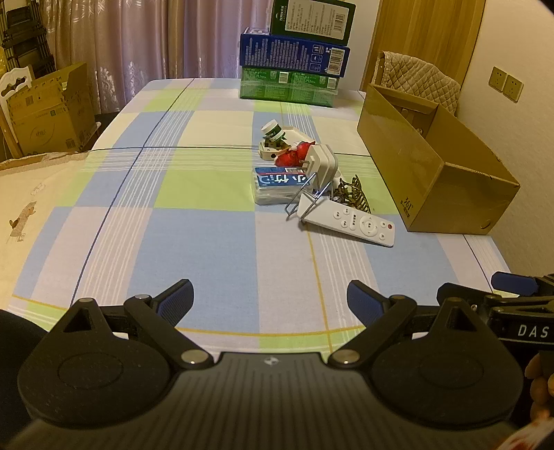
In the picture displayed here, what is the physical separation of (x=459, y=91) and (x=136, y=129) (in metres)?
1.174

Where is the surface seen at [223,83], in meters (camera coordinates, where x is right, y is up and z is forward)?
(-0.153, 0.439, 0.740)

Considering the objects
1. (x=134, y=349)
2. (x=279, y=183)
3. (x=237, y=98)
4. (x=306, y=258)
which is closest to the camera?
(x=134, y=349)

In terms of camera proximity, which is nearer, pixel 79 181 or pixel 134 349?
pixel 134 349

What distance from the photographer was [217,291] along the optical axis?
0.273m

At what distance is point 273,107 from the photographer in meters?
0.632

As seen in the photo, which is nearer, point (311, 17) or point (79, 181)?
point (79, 181)

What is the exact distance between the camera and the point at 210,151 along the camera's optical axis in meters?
0.464

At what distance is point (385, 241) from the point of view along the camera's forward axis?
33.9 centimetres

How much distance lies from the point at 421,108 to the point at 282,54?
37.6cm

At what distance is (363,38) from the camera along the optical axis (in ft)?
2.475

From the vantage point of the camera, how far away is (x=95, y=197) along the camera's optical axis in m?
0.349

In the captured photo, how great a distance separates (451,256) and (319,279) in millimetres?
236

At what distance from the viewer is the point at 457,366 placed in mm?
46

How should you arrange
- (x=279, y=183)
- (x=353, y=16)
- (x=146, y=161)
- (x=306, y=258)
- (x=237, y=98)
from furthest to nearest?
(x=237, y=98) > (x=353, y=16) > (x=146, y=161) > (x=279, y=183) > (x=306, y=258)

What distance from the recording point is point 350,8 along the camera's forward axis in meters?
0.458

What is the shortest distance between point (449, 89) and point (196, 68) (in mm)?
1416

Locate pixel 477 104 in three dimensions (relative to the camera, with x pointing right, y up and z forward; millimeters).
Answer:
(866, 488, 741)

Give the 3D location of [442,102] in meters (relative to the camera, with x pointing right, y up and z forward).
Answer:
(0.692, 0.475, 0.801)

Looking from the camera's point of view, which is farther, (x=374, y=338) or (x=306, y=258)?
(x=306, y=258)

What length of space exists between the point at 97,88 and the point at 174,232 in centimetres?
176.4

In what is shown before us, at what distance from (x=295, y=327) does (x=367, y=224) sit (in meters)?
0.176

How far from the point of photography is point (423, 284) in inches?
11.90
